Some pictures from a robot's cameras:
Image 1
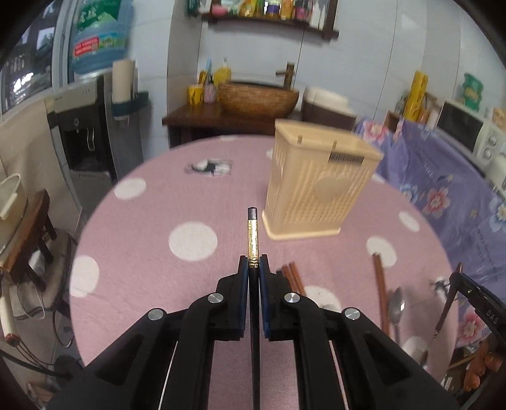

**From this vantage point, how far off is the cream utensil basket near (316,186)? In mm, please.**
226 millimetres

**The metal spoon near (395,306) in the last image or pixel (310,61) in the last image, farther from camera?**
Pixel (310,61) in the last image

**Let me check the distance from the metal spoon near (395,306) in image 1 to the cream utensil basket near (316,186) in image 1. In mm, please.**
216 millimetres

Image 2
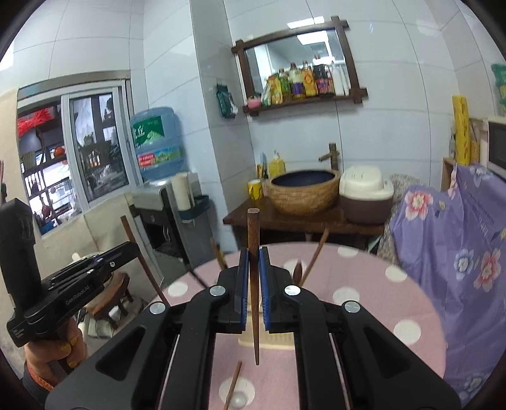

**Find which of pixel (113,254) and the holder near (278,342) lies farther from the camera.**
The holder near (278,342)

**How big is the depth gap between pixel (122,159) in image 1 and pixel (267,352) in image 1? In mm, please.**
533 millimetres

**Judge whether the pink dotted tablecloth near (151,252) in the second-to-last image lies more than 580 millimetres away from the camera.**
No

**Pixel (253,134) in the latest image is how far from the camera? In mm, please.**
1258 millimetres

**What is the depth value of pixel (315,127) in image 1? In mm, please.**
244 millimetres

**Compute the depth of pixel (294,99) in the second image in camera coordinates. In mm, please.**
973 millimetres

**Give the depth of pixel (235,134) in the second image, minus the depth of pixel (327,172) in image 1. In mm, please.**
912 millimetres

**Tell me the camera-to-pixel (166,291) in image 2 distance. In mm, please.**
537 millimetres

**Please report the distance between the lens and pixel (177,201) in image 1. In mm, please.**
323 millimetres

